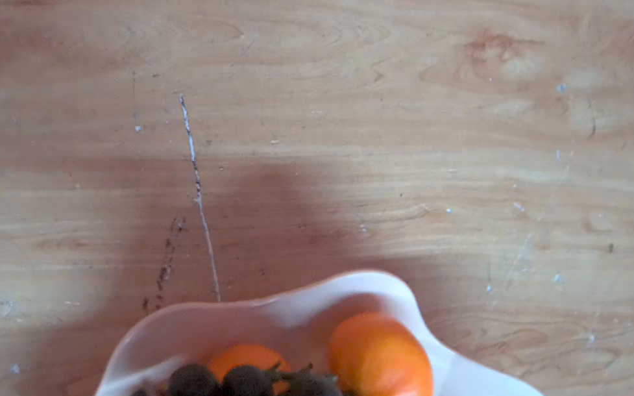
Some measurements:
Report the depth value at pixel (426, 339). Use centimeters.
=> Depth: 21.0 centimeters.
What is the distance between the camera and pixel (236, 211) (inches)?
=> Close to 9.5 inches.
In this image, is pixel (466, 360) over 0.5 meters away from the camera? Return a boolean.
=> False
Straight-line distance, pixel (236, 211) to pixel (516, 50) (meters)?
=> Around 0.217 meters.
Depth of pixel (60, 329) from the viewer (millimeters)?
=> I'd estimate 195 millimeters.
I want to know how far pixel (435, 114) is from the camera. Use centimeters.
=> 30.0 centimeters.
